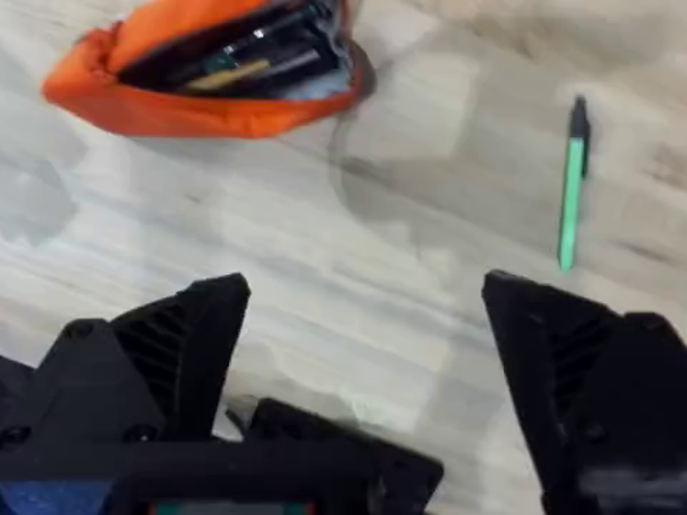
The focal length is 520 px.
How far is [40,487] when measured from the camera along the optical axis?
0.098 m

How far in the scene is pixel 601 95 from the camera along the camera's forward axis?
39.5cm

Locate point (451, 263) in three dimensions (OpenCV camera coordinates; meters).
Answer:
(0.095, 0.006, 0.457)

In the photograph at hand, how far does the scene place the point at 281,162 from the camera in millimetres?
443

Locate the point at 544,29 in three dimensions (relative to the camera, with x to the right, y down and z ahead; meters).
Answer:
(0.150, -0.171, 0.384)

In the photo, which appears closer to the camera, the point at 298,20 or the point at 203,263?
the point at 298,20

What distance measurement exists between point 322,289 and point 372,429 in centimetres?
15.9

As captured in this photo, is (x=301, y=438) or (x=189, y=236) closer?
(x=189, y=236)

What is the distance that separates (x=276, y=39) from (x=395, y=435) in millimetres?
382

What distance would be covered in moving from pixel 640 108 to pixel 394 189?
0.658 ft

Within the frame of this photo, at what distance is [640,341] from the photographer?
129mm

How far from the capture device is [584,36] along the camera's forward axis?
1.256 feet

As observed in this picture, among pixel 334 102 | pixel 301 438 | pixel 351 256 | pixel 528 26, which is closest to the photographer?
pixel 334 102

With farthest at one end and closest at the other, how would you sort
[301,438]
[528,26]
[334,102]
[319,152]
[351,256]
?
[301,438]
[351,256]
[319,152]
[528,26]
[334,102]

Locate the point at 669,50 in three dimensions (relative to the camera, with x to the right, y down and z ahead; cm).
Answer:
(24.3, -15.4, 37.9)

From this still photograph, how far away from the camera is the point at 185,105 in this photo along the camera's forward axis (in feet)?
1.154

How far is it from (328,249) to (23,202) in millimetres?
280

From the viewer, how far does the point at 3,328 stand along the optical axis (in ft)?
1.750

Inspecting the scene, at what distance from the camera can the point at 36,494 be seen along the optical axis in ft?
0.324

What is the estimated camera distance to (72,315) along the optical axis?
51.9 centimetres

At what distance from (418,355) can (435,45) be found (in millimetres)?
273

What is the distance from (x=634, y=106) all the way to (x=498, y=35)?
0.392 feet

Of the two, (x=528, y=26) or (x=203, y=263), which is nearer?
(x=528, y=26)
